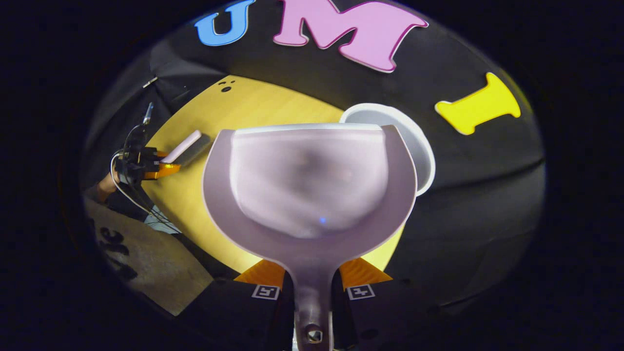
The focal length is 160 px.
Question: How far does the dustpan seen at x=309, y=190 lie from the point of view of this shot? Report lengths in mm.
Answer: roughly 161 mm

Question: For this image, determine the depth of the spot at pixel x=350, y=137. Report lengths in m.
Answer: roughly 0.161 m

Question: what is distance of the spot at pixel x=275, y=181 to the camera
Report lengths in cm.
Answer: roughly 16.1 cm

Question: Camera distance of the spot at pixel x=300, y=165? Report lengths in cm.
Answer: roughly 16.4 cm

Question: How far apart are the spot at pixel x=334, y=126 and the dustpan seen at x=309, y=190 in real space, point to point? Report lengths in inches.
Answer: roughly 3.3 in

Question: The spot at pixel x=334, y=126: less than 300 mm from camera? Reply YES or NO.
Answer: YES

